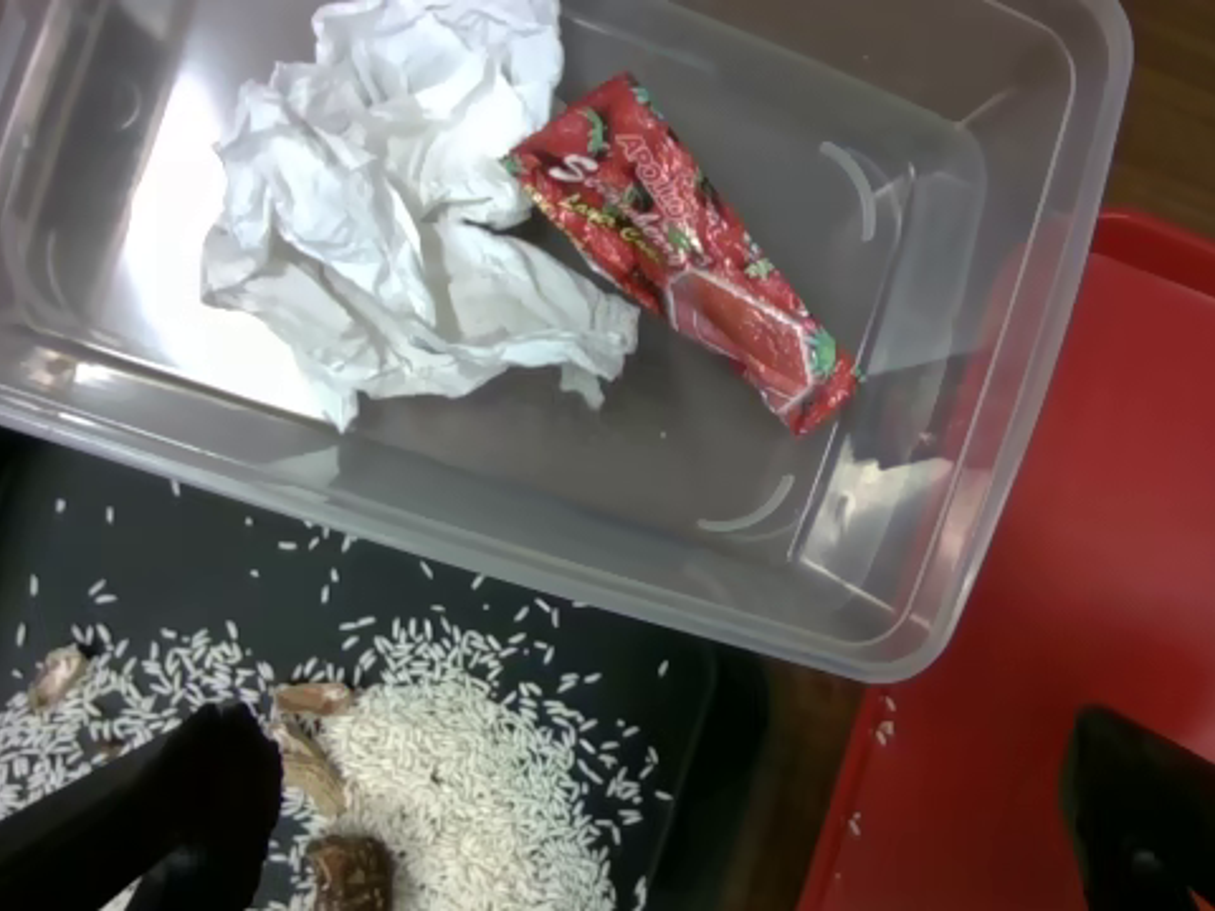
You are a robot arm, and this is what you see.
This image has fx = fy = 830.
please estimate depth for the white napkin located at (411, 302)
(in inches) about 9.6 in
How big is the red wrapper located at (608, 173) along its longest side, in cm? about 13.2 cm
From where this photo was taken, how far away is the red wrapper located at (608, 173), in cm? about 27.2 cm
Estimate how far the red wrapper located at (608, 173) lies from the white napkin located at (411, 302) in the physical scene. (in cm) about 7.9 cm
